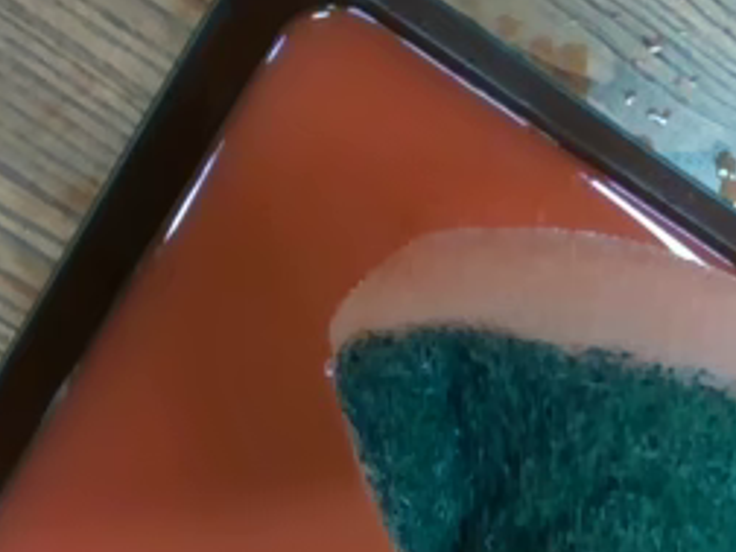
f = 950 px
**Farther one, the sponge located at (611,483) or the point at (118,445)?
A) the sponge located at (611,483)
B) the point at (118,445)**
B

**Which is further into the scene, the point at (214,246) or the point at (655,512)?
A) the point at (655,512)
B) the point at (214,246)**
B

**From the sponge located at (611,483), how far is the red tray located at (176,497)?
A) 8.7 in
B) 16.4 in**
A

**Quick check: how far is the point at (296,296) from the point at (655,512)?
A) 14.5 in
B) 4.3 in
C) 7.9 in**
C

